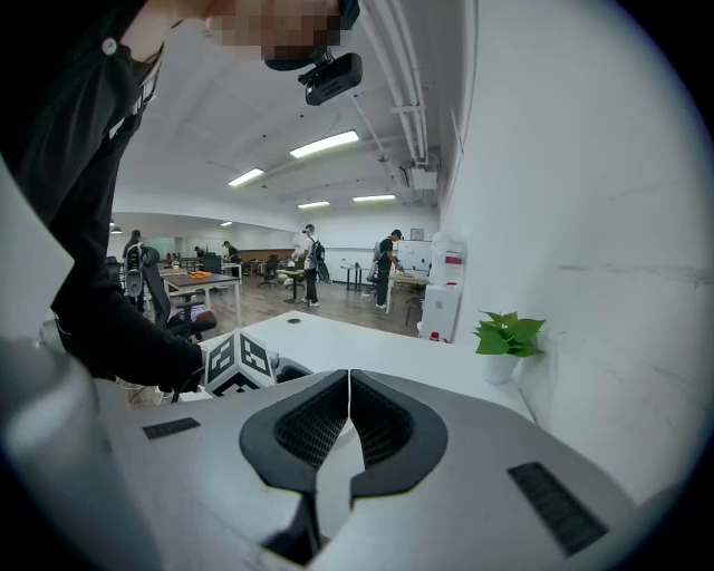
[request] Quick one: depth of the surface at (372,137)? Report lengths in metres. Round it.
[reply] 2.66m
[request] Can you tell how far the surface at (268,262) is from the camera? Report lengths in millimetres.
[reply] 4787mm
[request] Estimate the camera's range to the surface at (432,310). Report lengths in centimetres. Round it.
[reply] 137cm
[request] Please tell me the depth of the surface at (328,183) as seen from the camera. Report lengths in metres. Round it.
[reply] 4.53m
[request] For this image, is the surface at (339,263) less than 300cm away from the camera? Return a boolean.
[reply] False
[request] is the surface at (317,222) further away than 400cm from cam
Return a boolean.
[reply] True
